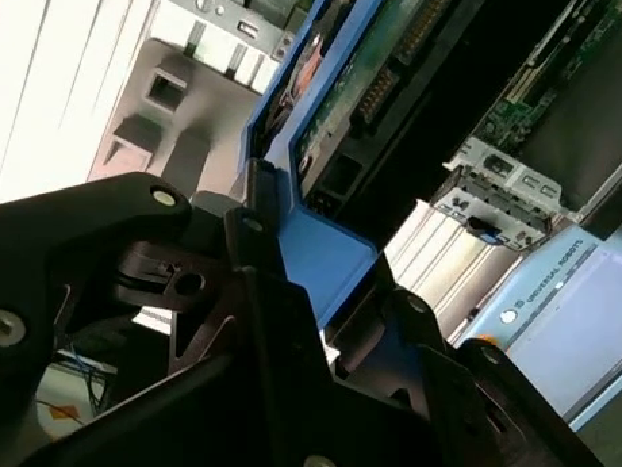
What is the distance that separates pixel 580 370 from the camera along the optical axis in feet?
2.071

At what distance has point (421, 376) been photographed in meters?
0.100

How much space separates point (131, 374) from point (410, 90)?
140.8 centimetres

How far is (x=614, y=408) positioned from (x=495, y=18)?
7.084 feet

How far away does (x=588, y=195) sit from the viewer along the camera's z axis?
1.230ft

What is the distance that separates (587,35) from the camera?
1.527ft

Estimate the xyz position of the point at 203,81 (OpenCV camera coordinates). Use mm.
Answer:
(-96, -134, 473)

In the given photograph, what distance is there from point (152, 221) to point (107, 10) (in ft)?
1.365

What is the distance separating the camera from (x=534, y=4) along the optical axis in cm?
11.7

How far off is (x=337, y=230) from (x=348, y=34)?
0.200ft

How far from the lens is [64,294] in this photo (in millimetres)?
88

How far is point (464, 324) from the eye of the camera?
62.7 cm

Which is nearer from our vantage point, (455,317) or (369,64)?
(369,64)

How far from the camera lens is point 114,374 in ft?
4.517

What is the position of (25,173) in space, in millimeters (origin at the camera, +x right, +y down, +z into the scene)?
(-281, -59, 506)

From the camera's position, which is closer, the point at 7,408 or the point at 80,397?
the point at 7,408

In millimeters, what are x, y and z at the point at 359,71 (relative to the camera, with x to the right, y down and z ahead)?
(12, -42, 141)

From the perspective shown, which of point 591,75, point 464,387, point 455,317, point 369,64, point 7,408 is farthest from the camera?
point 455,317

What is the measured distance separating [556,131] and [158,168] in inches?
13.81

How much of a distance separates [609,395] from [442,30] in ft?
2.225

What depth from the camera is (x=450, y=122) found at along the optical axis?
12.9cm

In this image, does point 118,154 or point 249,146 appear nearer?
point 249,146

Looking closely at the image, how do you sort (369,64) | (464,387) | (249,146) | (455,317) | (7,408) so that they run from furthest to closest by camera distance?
(455,317) > (249,146) > (369,64) > (464,387) > (7,408)
